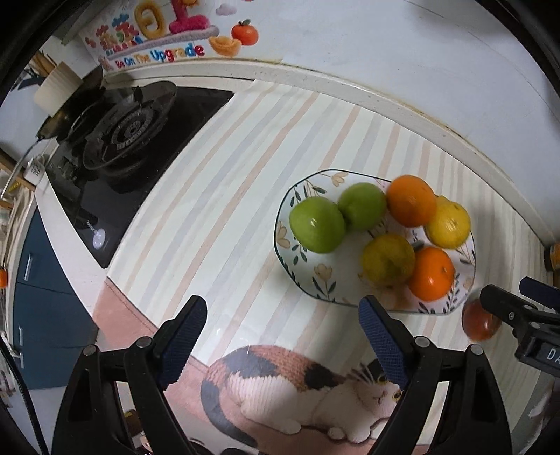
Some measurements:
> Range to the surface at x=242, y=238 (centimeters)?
Depth: 25.9 cm.
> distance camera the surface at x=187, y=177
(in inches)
Maybe 11.5 in.
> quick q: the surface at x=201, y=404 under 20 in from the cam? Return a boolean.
True
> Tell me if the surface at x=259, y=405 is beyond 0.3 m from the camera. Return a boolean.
False
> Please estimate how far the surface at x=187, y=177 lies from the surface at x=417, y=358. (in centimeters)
Approximately 33.1 cm.
